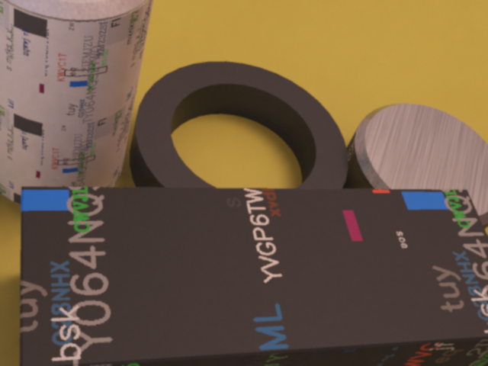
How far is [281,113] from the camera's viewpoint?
0.39 m

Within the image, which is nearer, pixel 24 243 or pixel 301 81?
pixel 24 243

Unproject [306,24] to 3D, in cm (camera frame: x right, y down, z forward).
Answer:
(4.2, -10.5, 47.0)

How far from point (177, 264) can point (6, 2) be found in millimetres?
108

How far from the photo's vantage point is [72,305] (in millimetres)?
236

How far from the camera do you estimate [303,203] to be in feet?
0.95

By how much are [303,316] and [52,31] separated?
5.26 inches

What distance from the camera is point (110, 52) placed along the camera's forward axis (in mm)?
261

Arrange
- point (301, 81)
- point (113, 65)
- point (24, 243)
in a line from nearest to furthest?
1. point (24, 243)
2. point (113, 65)
3. point (301, 81)

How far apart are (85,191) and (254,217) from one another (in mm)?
66

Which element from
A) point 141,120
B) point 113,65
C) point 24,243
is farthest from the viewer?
point 141,120

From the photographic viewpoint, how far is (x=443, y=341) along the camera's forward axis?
0.869 feet

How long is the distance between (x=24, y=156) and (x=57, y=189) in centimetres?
4.3

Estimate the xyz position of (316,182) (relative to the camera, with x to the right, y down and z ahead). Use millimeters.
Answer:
(36, 0, 352)

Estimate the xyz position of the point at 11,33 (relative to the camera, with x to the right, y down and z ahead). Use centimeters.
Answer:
(-8.2, -5.3, 24.9)

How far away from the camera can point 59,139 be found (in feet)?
0.94

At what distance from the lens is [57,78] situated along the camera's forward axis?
262mm

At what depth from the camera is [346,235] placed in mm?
284

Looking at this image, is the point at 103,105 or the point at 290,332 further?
the point at 103,105

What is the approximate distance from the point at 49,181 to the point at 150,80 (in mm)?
114

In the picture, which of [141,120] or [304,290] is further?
[141,120]

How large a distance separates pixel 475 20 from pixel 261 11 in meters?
0.17

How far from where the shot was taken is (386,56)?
1.541 ft
